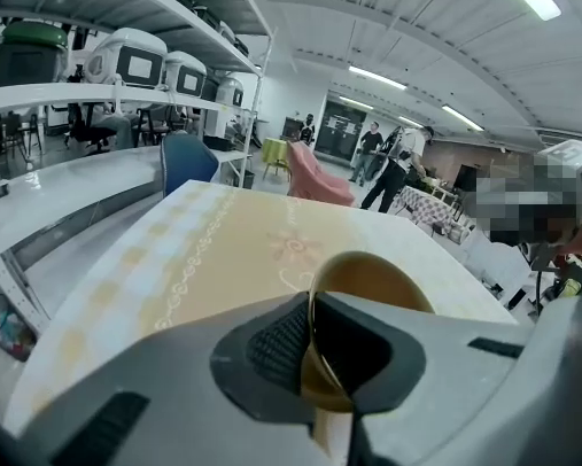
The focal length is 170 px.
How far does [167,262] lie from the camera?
22.4 cm

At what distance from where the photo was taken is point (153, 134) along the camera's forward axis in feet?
4.556

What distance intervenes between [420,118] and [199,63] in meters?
5.899

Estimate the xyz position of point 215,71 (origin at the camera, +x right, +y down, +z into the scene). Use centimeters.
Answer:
(-86.0, -167.1, 131.5)

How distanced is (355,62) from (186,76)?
13.060 ft

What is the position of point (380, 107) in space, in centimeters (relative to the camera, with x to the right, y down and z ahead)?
(258.8, -363.2, 385.4)

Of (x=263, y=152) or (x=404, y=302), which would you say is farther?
(x=263, y=152)

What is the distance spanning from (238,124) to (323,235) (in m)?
5.201

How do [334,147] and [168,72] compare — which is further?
[334,147]

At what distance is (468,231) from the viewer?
2431mm

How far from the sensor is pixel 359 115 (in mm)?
4079

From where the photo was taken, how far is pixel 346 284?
147 mm

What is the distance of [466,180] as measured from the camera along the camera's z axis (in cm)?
324.6

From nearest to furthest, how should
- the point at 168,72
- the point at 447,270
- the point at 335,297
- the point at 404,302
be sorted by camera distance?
the point at 335,297 < the point at 404,302 < the point at 447,270 < the point at 168,72

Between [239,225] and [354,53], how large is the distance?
13.753 ft

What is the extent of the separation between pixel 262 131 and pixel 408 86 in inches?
163.43

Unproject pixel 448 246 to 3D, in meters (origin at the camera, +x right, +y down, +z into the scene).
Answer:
(2.719, 0.322, 2.368)

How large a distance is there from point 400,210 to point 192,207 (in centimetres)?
314.9

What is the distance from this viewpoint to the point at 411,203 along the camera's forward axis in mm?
2281

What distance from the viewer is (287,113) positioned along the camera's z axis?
4.292m

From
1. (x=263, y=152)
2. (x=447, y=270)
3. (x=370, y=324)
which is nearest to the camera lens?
(x=370, y=324)

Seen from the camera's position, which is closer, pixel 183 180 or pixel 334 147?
pixel 183 180

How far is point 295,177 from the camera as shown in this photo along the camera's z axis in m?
1.414
